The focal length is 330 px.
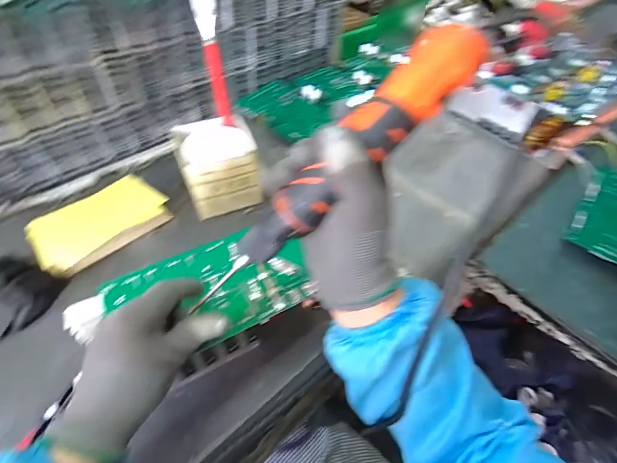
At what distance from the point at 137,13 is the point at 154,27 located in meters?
0.036

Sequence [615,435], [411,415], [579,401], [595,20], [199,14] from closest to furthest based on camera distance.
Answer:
[411,415], [199,14], [615,435], [579,401], [595,20]

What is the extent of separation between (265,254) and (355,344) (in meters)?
0.105

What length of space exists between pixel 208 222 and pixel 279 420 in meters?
0.343

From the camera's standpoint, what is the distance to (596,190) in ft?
1.885

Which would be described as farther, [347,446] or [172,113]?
[172,113]

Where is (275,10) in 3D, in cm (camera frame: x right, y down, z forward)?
(-6.7, -45.1, 68.4)

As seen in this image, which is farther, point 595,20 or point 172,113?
point 595,20

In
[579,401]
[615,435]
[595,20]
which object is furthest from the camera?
[595,20]

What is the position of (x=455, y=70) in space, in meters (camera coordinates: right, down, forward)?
(0.096, -0.105, 0.218)

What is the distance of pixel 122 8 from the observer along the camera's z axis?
20.37 inches

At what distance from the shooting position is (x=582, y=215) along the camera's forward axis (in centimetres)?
52.1

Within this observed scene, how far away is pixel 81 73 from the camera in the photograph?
0.542 meters

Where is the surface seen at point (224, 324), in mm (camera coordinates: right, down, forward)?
(-76, 84, 300)

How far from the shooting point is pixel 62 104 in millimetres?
555

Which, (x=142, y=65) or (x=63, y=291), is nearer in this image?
(x=63, y=291)

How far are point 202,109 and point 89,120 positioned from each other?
0.714 feet

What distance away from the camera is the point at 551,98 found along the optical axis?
665 millimetres

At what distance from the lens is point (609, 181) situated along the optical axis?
62.7cm

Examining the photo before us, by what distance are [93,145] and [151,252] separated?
0.251 meters

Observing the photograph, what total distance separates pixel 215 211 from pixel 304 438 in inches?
14.86

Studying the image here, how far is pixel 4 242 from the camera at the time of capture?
0.486 m

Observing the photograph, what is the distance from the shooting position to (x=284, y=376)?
39.2cm
